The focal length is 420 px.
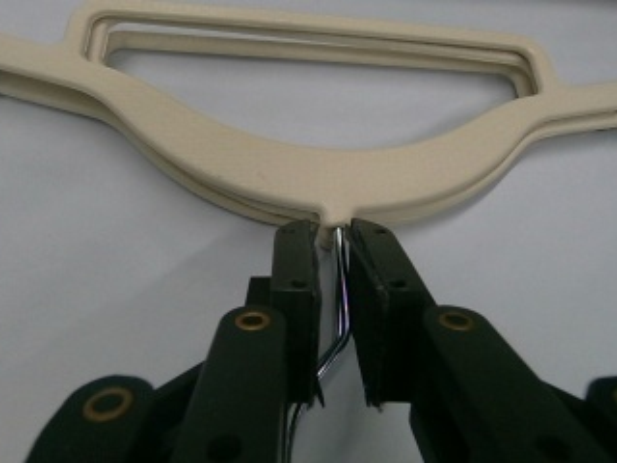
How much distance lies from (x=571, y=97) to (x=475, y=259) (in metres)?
0.065

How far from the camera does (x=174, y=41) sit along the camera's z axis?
5.41 inches

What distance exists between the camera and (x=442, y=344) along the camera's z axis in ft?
0.207

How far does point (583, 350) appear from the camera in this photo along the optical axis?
11.9cm

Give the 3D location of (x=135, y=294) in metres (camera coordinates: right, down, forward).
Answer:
(-0.045, 0.016, 0.106)

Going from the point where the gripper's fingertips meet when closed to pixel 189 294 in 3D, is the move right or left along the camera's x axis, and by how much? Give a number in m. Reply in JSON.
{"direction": "left", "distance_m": 0.035}

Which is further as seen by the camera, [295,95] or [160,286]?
[295,95]

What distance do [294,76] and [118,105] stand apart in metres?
0.060

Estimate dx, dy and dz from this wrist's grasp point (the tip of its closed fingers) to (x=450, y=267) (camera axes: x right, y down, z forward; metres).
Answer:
(0.037, 0.003, 0.010)

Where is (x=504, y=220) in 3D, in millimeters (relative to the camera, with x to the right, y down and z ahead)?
(61, -3, 133)

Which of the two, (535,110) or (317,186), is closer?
(317,186)

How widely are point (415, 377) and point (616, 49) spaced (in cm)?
17.9

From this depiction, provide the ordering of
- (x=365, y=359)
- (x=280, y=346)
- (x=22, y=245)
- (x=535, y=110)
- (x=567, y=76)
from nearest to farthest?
(x=280, y=346)
(x=365, y=359)
(x=22, y=245)
(x=535, y=110)
(x=567, y=76)

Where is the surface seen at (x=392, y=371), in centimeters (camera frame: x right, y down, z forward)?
(1.5, 2.5, 7.5)

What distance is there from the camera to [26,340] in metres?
0.098

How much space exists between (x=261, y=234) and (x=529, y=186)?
0.090m

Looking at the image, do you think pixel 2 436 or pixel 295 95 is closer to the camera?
pixel 2 436

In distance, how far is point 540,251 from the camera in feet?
0.428

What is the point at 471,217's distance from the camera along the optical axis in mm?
132

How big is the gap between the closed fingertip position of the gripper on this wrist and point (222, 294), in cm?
2.8

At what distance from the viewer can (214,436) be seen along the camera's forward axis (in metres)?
0.046

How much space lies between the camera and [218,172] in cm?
9.7

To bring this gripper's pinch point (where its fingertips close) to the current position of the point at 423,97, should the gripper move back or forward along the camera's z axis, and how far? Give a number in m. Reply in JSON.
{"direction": "forward", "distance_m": 0.035}

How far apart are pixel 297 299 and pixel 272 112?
0.274ft

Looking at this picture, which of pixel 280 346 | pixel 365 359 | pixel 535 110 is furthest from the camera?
pixel 535 110

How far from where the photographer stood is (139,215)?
0.378 feet
